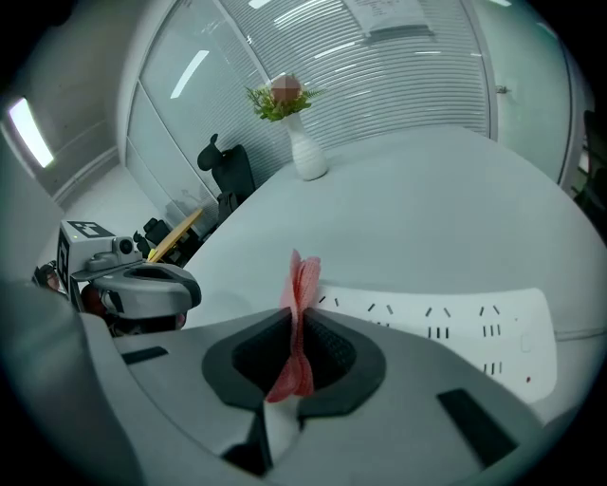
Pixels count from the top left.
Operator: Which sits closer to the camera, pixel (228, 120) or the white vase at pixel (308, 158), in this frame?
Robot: white vase at pixel (308, 158)
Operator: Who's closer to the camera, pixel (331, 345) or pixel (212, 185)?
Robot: pixel (331, 345)
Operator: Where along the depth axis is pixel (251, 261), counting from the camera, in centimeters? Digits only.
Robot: 27.5
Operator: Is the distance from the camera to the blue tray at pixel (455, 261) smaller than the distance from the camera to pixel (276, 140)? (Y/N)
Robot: Not in this picture.
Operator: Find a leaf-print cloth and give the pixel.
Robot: Not in this picture.
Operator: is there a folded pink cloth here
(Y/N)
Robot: Y.
